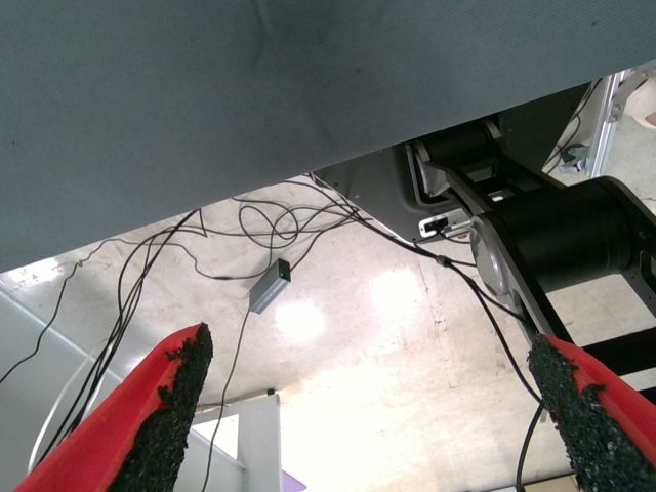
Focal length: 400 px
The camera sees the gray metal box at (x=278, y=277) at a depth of 54.2 in.
